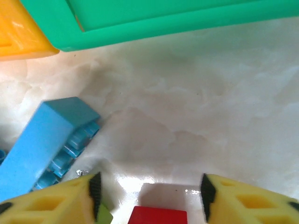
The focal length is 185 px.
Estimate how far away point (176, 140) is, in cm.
10.8
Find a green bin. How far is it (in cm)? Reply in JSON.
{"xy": [163, 18], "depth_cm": 7.0}
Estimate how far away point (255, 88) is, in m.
0.10
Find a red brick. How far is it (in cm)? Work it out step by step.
Pixel: (158, 216)
Edge pixels: (131, 215), (187, 215)
Size in the image = 187 - 131 = 56 px
Physical size ≈ 3.2 cm
Distance = focal length · physical size / size in the image = 185 · 3.2 / 56 = 10.6 cm
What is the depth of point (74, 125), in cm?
8.6
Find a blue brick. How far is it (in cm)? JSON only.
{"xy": [45, 145], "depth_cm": 8.8}
